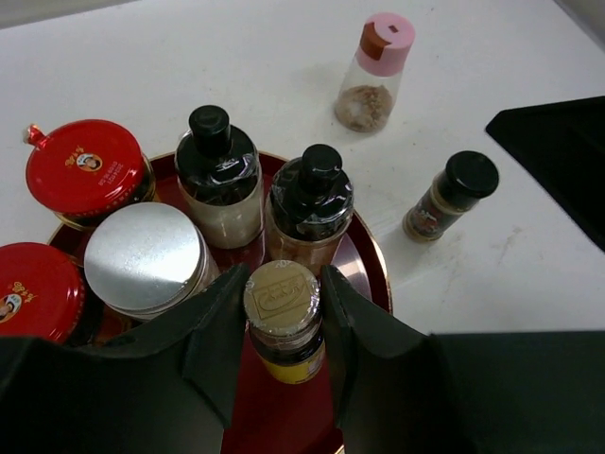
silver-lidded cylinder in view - Yes
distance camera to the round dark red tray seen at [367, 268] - 0.34 meters
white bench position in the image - [236, 47]
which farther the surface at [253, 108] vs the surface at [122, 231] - The surface at [253, 108]
